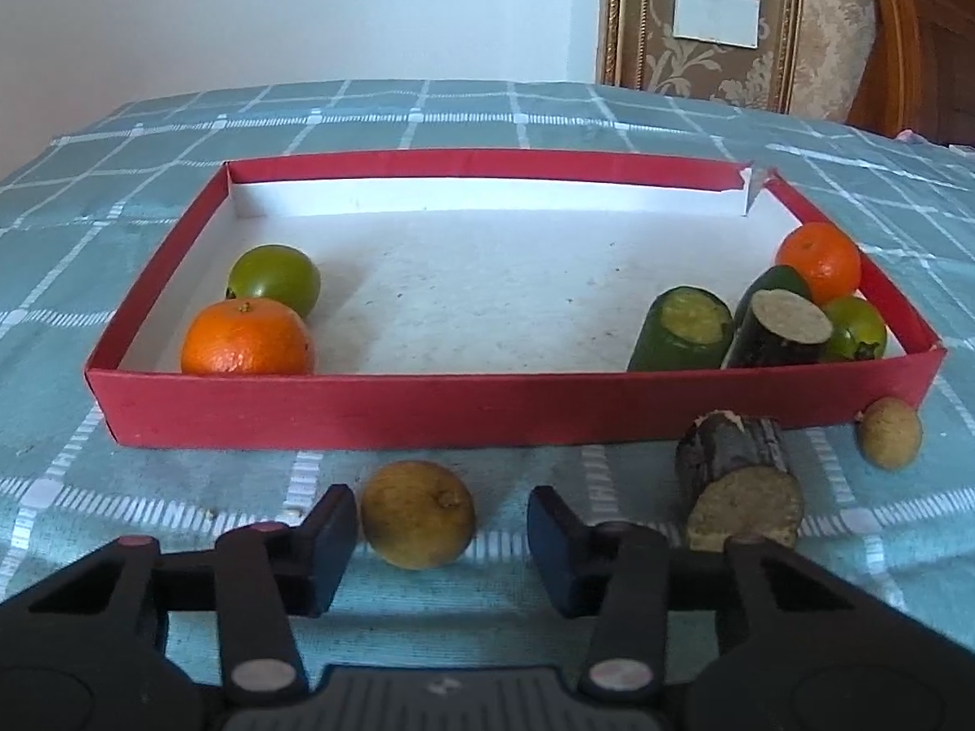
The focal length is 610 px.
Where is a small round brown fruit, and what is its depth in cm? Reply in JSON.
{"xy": [416, 512], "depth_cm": 14.6}
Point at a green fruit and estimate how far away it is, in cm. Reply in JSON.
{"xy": [280, 272], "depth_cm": 22.3}
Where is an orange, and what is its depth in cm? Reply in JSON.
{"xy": [253, 335], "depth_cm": 17.9}
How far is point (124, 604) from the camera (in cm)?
7.2
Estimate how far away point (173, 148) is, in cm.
46.2
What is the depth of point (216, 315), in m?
0.183
